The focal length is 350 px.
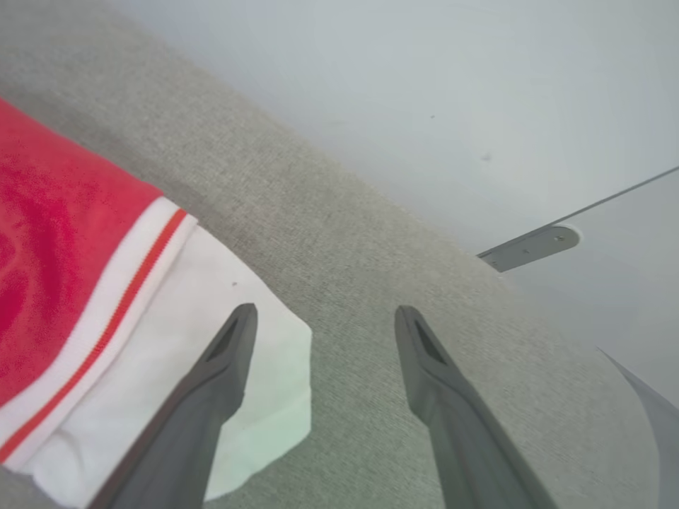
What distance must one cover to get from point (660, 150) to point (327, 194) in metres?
0.26

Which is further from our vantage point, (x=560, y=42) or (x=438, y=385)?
(x=560, y=42)

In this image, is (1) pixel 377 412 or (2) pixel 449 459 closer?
(2) pixel 449 459

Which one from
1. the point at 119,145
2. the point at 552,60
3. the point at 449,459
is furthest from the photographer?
the point at 552,60

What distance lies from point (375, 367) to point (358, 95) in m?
0.23

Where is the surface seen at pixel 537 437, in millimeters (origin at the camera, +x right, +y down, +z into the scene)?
(131, 121, 234)

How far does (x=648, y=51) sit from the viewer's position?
0.690 ft

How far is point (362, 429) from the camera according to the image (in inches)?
7.26

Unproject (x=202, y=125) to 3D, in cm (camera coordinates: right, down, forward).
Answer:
(-8.0, -7.6, 19.9)

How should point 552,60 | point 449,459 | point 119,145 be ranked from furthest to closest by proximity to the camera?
point 552,60 > point 119,145 > point 449,459

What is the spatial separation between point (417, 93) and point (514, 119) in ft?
0.26

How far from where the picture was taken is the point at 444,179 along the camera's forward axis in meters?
0.37

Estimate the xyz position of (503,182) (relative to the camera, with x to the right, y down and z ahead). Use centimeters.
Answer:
(15.7, -7.0, 34.4)

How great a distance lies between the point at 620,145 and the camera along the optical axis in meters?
0.27

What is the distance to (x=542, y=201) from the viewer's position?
351mm

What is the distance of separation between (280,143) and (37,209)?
135mm

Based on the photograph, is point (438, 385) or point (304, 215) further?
point (304, 215)

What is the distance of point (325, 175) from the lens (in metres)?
0.23

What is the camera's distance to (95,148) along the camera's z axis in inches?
6.65

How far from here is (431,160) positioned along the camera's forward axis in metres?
0.35

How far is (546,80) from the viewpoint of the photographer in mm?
247

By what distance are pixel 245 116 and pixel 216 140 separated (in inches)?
1.11

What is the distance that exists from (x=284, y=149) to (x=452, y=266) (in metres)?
0.14
